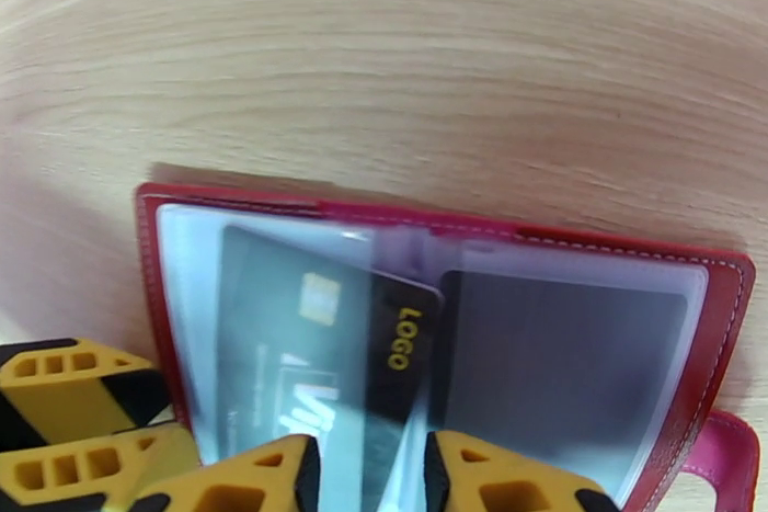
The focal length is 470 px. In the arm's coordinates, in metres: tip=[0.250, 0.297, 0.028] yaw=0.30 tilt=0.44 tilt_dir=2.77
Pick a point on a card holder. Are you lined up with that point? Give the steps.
Card holder: pixel (230, 208)
Where the gripper would land: (397, 414)
Error right in the picture ≈ -0.044 m
Error up in the picture ≈ 0.047 m
Picture right, in the arm's axes = (cos(yaw), sin(yaw)) = (cos(0.30), sin(0.30)) = (0.955, 0.296)
Picture up, in the arm's axes = (-sin(yaw), cos(yaw)) = (-0.296, 0.955)
Move = error right * picture right + error up * picture up = -0.044 * (0.955, 0.296) + 0.047 * (-0.296, 0.955) = (-0.056, 0.032) m
Target = tip + move = (0.250, 0.297) + (-0.056, 0.032) = (0.194, 0.329) m
Length of the move = sqrt((-0.056)^2 + 0.032^2) = 0.064 m
Lined up (within 0.02 m)? 0.064 >= 0.02, so no
